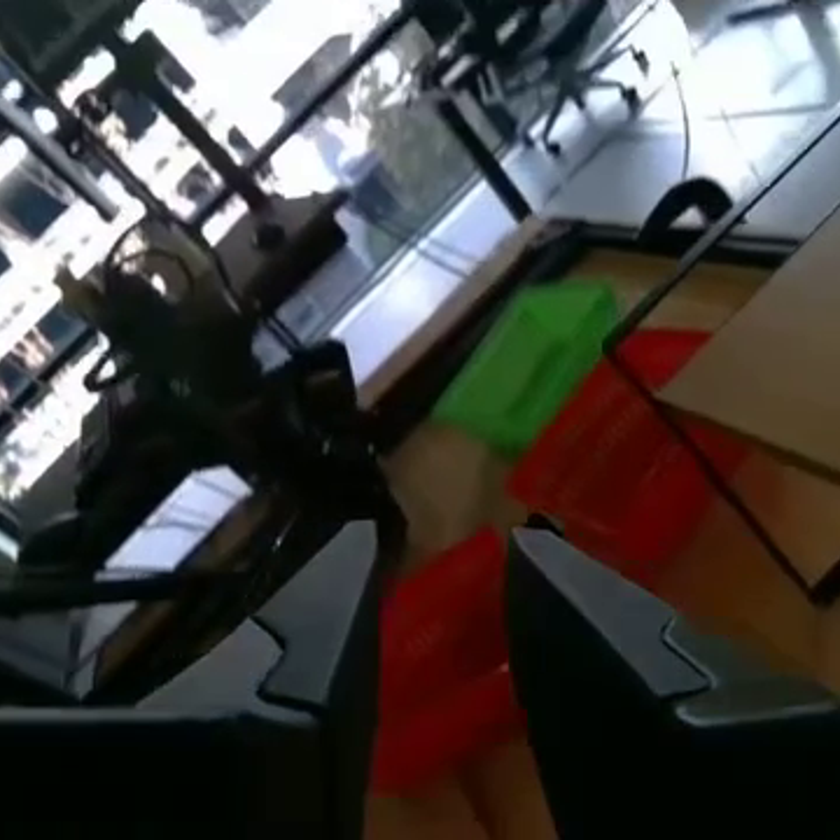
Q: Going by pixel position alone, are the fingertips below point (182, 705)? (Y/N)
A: N
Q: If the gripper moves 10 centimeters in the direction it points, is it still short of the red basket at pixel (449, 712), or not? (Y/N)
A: Y
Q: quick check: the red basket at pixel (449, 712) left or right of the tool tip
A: Right
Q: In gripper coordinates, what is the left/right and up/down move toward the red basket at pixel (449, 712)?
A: Right by 3.2 centimeters, down by 24.6 centimeters
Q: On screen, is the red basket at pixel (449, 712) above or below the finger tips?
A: Below
